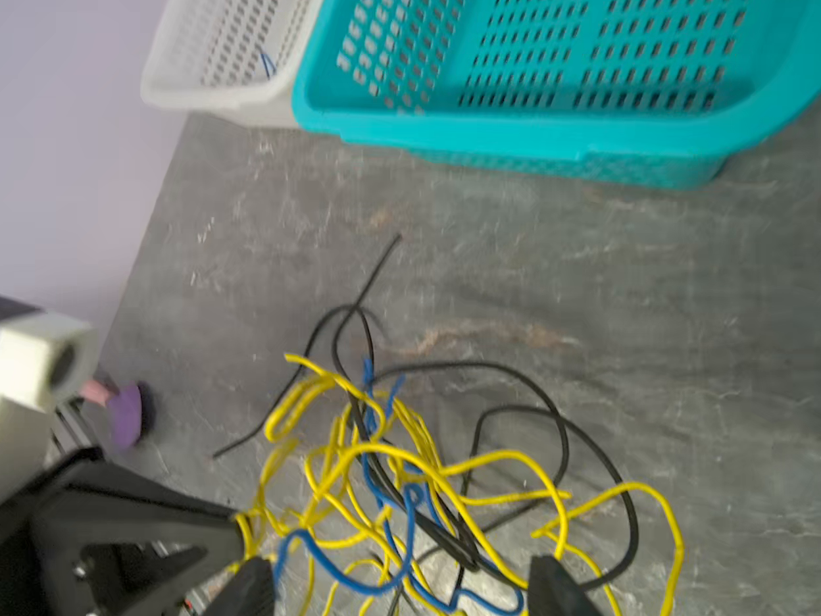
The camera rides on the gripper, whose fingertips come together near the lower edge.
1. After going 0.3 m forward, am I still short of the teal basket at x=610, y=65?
Nope.
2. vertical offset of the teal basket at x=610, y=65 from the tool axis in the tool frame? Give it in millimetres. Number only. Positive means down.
-100
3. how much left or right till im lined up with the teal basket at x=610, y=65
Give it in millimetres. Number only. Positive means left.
-133
